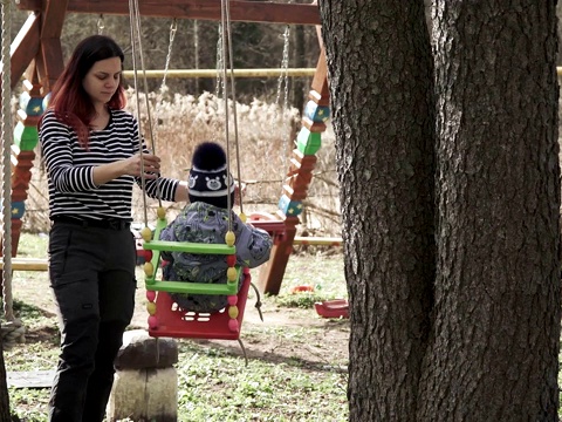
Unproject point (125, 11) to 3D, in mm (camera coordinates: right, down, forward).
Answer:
(-963, -1239, 13587)

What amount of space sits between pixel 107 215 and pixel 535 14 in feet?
6.84

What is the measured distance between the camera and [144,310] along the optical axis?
14868 mm

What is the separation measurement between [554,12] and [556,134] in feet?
1.07

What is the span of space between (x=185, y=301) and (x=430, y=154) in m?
2.07

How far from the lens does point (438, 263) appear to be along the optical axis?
19.6 feet

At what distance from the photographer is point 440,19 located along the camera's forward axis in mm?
5914

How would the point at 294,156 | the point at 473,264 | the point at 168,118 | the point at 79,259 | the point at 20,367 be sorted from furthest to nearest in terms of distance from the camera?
the point at 168,118 → the point at 294,156 → the point at 20,367 → the point at 79,259 → the point at 473,264

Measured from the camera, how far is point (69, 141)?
24.2ft

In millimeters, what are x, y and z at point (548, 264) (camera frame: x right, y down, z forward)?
(716, 143, 5865)

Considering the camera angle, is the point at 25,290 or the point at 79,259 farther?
the point at 25,290

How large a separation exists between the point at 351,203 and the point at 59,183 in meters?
1.29

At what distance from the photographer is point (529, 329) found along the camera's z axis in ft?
19.2

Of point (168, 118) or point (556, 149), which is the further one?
point (168, 118)

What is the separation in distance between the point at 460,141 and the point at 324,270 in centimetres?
1347

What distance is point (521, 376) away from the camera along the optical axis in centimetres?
589

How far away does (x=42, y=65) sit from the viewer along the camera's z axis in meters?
13.5

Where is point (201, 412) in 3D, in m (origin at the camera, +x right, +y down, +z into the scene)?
(-0.34, 0.87, 9.52)

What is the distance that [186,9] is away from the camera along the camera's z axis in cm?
1382

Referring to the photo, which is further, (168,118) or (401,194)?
(168,118)

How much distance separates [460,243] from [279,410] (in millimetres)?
3999

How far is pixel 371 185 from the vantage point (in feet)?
20.2

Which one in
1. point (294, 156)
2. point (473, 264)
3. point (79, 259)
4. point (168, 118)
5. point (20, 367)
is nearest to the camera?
point (473, 264)
